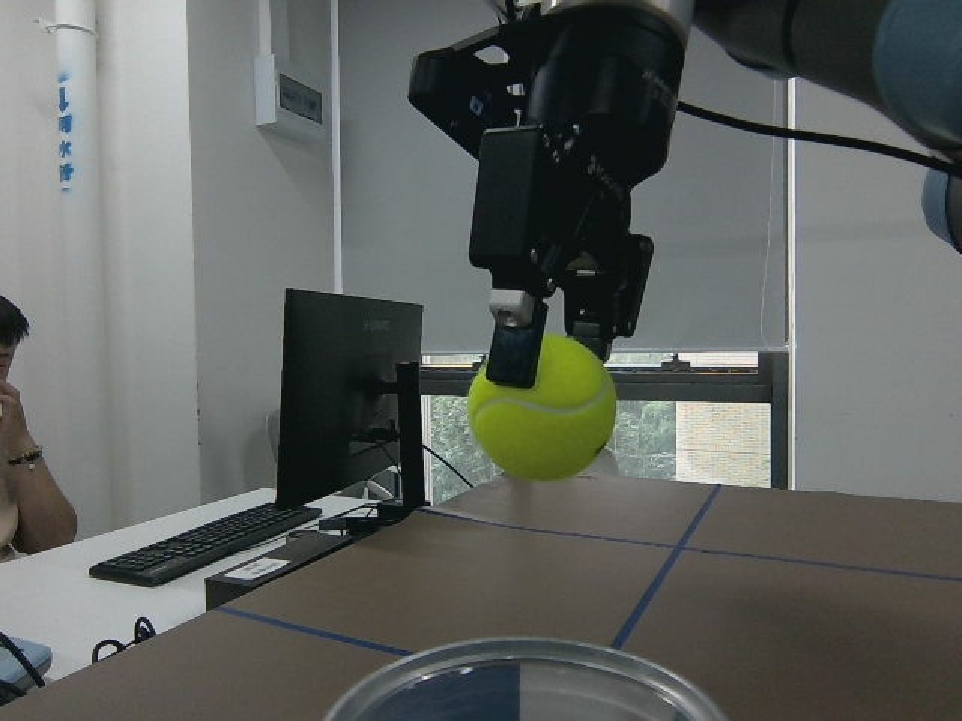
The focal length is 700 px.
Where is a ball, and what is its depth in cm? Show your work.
Location: (541, 406)
Opposite edges: (479, 446), (611, 378)
Size in the image = sqrt((611 - 479)^2 + (446 - 378)^2) = 148 px
Actual size: about 6.8 cm
Depth = focal length * actual size / size in the image = 700 * 6.8 / 148 = 32.2 cm
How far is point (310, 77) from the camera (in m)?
2.716
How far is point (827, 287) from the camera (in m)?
2.240
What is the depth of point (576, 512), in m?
1.076
